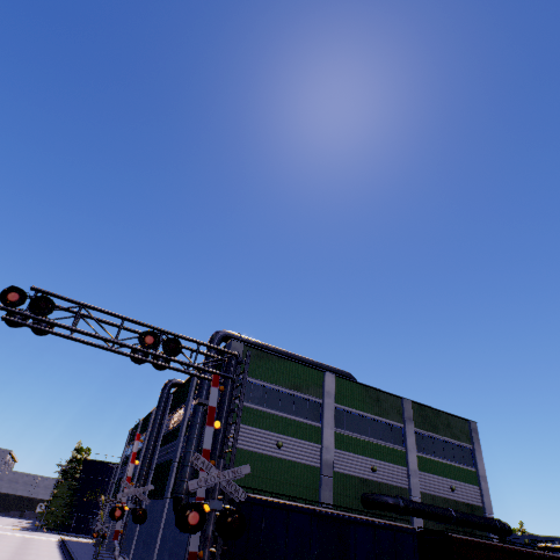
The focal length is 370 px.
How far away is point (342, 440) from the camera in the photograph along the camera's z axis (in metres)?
26.8

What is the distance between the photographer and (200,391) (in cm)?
2405

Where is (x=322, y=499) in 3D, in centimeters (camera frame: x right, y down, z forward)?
(276, 1465, 2355)

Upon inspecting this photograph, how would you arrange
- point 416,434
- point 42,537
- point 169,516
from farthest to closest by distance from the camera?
point 42,537 → point 416,434 → point 169,516

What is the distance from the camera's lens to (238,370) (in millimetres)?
14312

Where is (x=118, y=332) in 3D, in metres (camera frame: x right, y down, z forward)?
(-5.38, 1.89, 11.89)

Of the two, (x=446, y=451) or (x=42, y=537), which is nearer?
(x=446, y=451)

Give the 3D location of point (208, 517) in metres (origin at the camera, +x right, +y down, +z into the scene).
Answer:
(-2.20, 7.38, 10.69)

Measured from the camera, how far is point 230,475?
1041 cm

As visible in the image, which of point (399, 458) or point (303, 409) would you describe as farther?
point (399, 458)

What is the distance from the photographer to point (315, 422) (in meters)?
26.4

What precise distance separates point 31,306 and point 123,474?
153ft

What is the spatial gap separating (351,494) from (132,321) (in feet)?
69.2

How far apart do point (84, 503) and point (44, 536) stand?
15335 mm

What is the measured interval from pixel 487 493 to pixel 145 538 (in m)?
28.4

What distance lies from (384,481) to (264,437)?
10.1 meters

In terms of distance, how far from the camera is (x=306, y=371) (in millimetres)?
28189

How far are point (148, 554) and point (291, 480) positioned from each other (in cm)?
1271

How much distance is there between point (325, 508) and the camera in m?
18.8

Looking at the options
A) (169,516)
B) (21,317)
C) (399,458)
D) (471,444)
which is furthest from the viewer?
(471,444)

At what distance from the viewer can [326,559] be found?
65.0 ft

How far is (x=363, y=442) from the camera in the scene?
27.6 metres

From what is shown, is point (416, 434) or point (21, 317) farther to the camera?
point (416, 434)
